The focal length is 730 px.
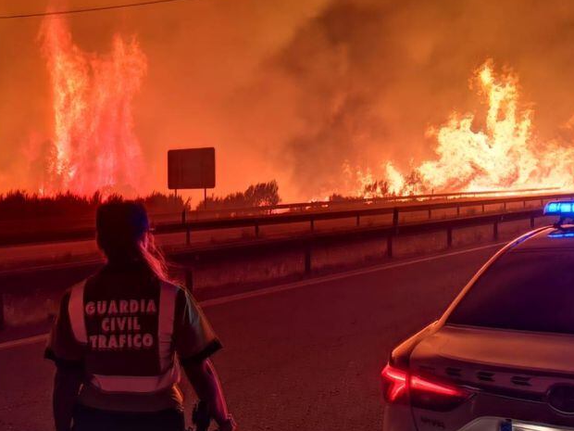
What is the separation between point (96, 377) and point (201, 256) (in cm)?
1105

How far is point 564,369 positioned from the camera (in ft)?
8.94

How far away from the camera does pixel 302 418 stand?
19.2ft

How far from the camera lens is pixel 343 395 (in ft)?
21.4

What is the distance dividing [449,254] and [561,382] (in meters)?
17.7

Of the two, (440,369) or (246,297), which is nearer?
(440,369)

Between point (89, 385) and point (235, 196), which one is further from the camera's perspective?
point (235, 196)

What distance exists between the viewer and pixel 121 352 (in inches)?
98.4

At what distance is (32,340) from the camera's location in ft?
29.7

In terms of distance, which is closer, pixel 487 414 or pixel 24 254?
pixel 487 414

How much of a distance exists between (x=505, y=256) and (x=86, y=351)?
2225 millimetres

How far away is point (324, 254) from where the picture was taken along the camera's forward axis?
17.2 metres

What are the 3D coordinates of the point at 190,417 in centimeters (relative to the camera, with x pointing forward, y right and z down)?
(634, -85, 177)

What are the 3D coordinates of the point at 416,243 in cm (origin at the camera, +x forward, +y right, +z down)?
(2093, 359, 79)

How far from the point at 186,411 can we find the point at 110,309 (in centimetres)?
398

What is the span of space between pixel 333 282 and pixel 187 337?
12.1 metres

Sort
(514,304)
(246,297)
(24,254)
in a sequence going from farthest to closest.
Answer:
(24,254) > (246,297) > (514,304)

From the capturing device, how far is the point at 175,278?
41.2 ft

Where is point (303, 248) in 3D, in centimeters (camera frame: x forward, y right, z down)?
(1640, 35, 75)

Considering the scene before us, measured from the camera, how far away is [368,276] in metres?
15.5

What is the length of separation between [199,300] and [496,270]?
8859 millimetres

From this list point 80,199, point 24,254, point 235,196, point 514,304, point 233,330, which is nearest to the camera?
point 514,304

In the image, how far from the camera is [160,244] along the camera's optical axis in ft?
81.1
